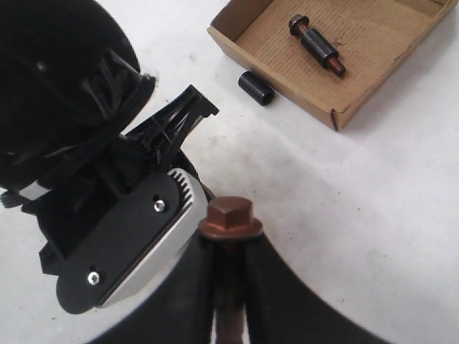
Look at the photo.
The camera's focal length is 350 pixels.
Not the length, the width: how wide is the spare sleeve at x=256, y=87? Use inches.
My estimate is 0.7 inches.

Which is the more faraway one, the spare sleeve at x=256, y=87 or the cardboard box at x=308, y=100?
The spare sleeve, by depth.

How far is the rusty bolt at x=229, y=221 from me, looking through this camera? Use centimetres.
Its depth is about 10.4 centimetres.

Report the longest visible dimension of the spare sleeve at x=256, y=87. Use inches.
I'd say 1.5 inches.

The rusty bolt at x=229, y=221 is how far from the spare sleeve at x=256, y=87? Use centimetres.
Close to 23.4 centimetres.

